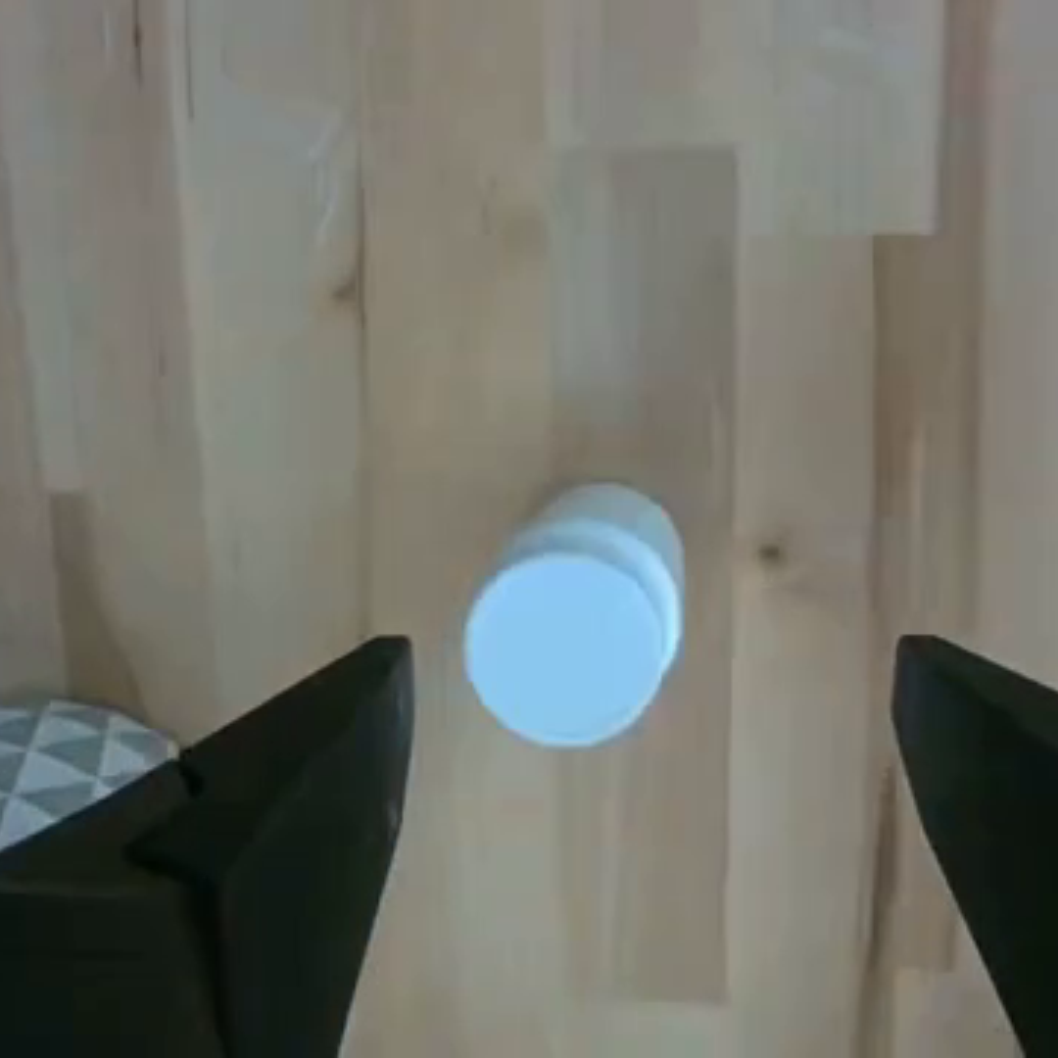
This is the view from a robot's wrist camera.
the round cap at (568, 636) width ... 3 cm
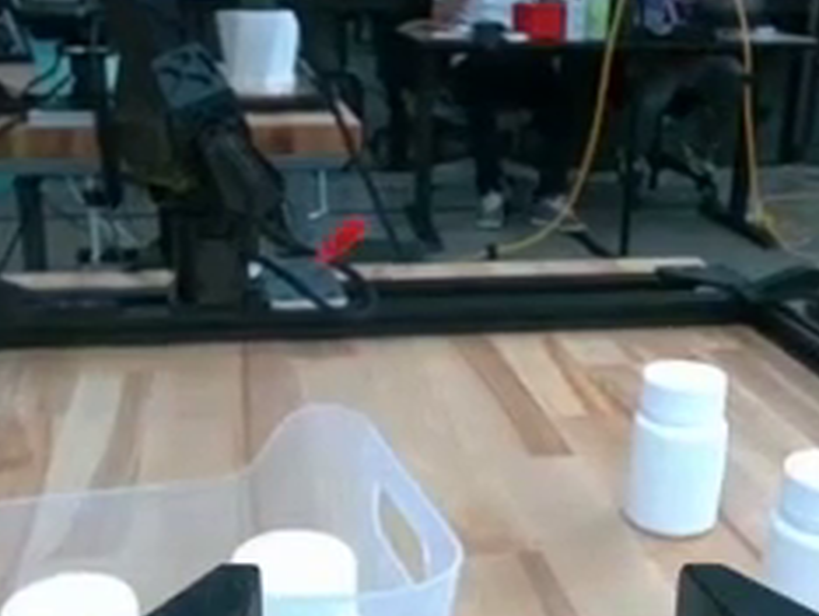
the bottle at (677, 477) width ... 4 cm
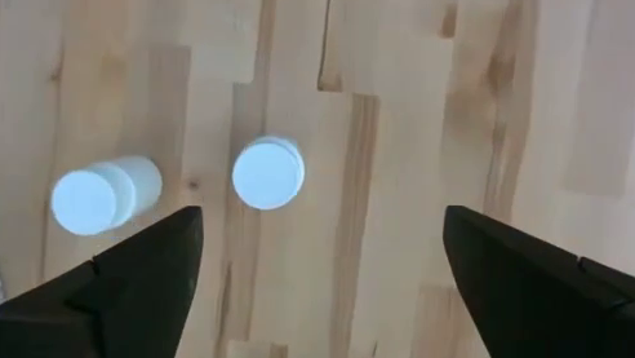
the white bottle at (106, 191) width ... 4 cm
